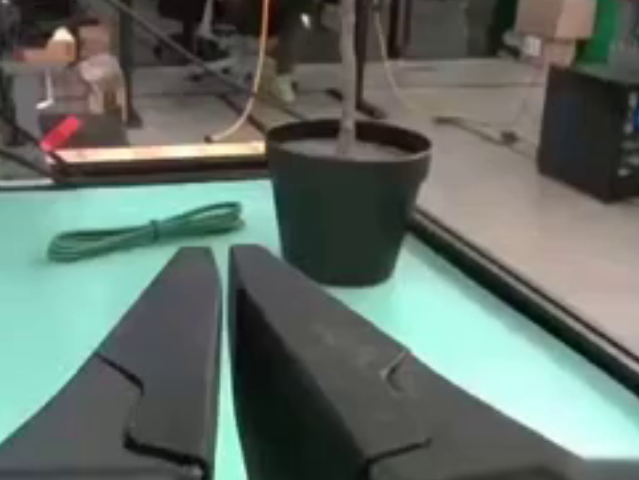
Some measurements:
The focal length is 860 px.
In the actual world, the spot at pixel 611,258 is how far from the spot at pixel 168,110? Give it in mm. 2075 mm
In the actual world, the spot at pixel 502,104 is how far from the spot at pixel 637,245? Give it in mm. 1915 mm
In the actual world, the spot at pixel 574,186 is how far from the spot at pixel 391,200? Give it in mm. 3146 mm
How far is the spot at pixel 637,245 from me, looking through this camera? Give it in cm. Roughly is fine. 306 cm
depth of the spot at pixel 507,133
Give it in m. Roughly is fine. 4.25 m
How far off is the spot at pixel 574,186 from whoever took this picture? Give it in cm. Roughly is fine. 359 cm
